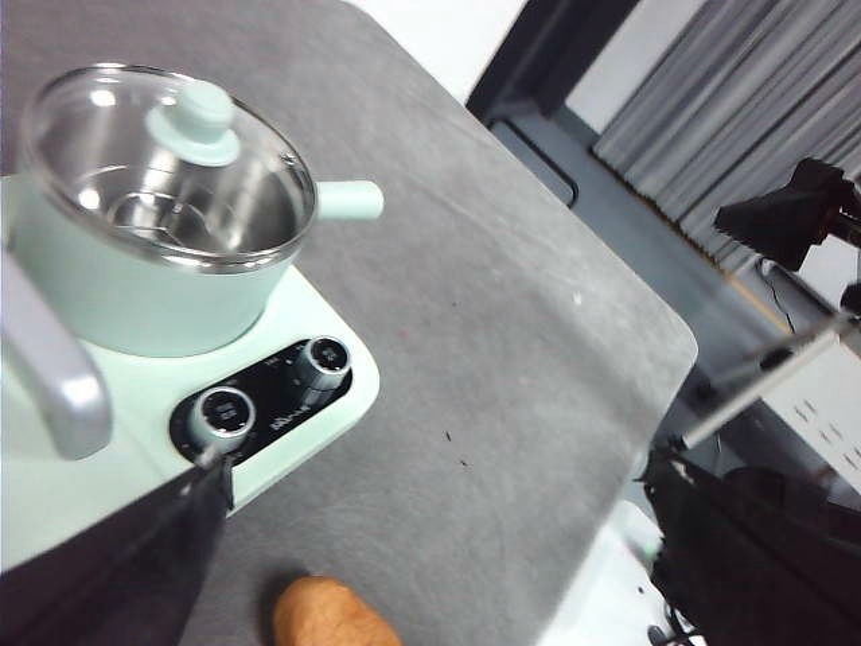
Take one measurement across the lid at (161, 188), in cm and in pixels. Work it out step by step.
True size ≈ 10.0 cm
Edge pixels: (141, 255), (194, 79)
Size in pixels = sqrt((194 - 141)^2 + (255 - 79)^2) = 184 px
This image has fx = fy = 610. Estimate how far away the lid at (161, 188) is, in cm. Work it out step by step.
Distance from the camera = focal length * true size / size in pixels = 610 * 10.0 / 184 = 33.2 cm
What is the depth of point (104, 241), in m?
0.30
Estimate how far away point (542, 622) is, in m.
0.46
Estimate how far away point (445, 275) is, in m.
0.67
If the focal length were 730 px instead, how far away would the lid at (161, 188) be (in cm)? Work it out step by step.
Distance from the camera = focal length * true size / size in pixels = 730 * 10.0 / 184 = 39.7 cm
